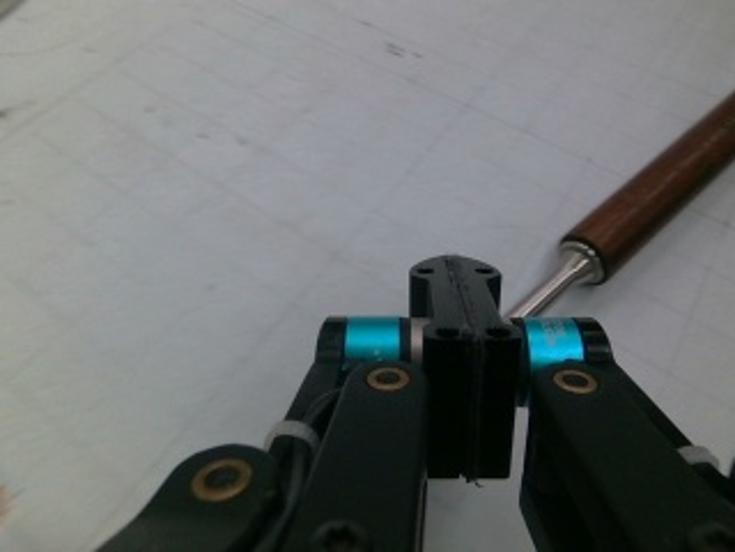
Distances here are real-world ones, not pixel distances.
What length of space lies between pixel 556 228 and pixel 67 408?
0.145m

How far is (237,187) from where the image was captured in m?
0.166

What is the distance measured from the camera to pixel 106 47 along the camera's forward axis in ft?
0.683

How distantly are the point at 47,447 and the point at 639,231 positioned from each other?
167 millimetres

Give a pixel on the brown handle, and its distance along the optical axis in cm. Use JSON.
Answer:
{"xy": [687, 169], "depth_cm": 14.9}

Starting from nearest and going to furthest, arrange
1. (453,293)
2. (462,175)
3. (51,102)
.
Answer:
(453,293) → (462,175) → (51,102)

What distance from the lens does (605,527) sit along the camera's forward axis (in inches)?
1.87

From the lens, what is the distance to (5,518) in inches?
4.62

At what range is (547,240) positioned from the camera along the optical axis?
0.152 metres

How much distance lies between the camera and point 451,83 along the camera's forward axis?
0.625 ft

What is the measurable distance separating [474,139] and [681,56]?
103mm

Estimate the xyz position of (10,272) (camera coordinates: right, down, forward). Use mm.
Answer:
(-104, -1, 152)

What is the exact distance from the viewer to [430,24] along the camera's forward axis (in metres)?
0.211

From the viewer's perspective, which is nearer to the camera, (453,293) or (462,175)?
(453,293)

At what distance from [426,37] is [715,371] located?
163 millimetres

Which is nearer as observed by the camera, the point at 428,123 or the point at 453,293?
the point at 453,293

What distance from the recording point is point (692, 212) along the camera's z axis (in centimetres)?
15.5

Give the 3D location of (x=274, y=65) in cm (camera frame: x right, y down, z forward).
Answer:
(-3.6, -8.3, 19.9)
